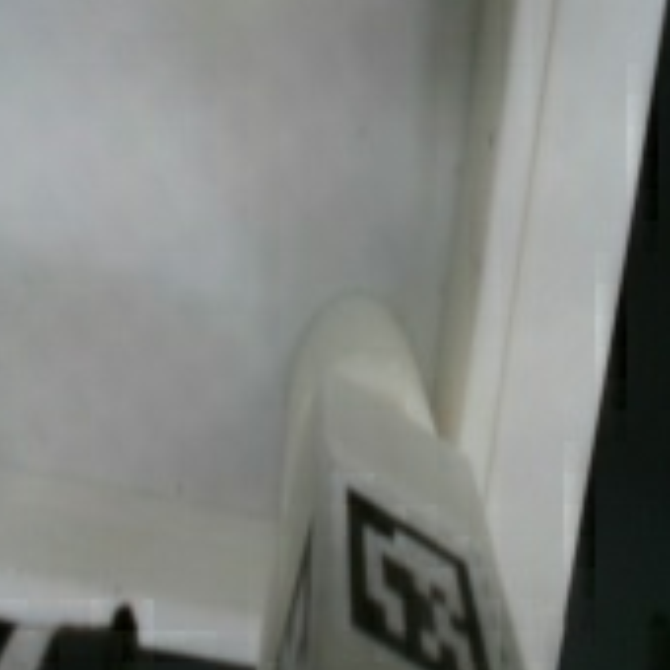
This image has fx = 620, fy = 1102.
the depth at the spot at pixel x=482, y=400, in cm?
12.8 centimeters

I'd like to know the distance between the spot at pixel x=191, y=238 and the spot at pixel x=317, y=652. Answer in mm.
87 millimeters

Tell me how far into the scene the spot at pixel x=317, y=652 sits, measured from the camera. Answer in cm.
7.2 centimeters

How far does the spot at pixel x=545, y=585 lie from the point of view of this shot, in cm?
13.6 centimeters

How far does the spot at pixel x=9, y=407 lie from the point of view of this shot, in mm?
150 millimeters

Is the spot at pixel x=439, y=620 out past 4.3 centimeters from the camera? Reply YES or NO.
YES

